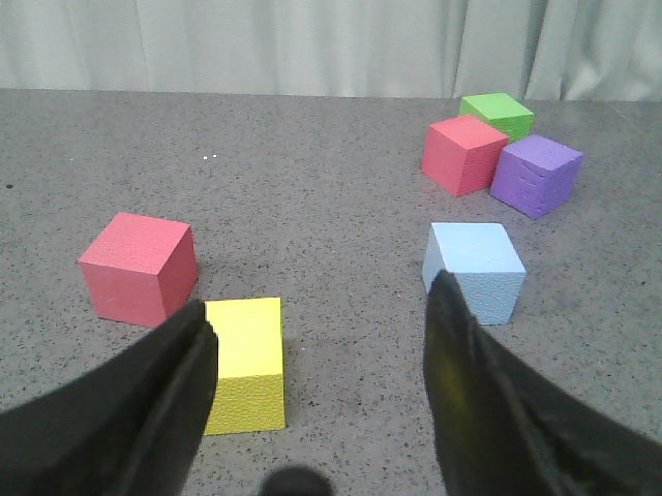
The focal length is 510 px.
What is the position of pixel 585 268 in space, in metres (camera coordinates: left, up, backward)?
(-0.235, -0.040, -0.472)

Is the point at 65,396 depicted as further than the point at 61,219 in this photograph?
No

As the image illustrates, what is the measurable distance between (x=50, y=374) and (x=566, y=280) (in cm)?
42.4

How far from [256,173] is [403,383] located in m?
0.309

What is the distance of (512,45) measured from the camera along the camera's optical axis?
71.3 centimetres

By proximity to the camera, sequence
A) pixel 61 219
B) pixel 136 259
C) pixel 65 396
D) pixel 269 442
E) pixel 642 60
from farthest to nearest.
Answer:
pixel 642 60 > pixel 61 219 > pixel 136 259 > pixel 269 442 > pixel 65 396

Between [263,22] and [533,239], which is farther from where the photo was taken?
[263,22]

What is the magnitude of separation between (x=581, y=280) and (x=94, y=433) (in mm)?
468

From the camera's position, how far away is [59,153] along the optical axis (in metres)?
0.597

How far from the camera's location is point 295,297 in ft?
1.408

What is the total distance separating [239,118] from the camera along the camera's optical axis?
0.686m

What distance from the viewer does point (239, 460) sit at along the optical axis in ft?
1.044

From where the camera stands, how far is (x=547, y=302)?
43.6cm

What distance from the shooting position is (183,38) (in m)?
0.698

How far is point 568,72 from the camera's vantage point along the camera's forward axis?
75.7cm

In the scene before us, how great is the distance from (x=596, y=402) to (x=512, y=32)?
0.521m

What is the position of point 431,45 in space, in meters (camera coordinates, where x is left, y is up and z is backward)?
(-0.140, 0.252, -0.716)

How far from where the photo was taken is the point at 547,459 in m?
0.071

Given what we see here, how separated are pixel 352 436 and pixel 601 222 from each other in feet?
1.174

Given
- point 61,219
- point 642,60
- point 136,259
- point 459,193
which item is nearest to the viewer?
point 136,259

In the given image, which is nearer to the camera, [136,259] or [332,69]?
[136,259]

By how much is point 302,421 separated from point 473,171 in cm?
32.6

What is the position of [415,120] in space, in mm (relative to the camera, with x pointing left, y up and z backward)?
(-115, 145, -703)
